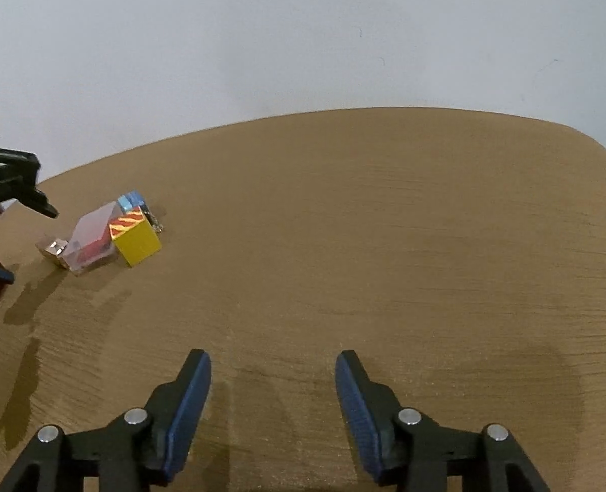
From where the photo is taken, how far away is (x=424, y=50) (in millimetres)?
361

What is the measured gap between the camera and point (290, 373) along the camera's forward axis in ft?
0.484

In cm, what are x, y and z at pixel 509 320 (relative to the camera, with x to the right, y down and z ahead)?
(12.0, 3.9, 14.6)

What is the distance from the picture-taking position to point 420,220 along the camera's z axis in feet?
0.721

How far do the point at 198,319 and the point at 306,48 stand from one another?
40.4 centimetres

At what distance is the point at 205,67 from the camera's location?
425 millimetres

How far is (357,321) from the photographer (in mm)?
164

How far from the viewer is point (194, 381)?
0.089 m

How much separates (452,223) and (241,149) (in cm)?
26.5

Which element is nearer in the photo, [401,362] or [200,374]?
[200,374]

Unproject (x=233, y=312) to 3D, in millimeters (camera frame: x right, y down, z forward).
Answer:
(-42, 40, 181)

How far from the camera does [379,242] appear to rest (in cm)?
20.8

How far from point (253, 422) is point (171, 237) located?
6.90 inches

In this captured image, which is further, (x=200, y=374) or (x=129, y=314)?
(x=129, y=314)

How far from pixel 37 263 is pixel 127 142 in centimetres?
35.2

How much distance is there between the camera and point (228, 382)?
0.147 meters

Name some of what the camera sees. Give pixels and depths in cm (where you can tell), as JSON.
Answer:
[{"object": "clear case", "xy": [93, 240]}, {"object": "round tan tabletop", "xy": [377, 237], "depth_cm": 21.3}, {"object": "yellow cube", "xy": [135, 240], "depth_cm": 22.5}]

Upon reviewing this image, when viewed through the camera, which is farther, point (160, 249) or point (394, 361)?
point (160, 249)
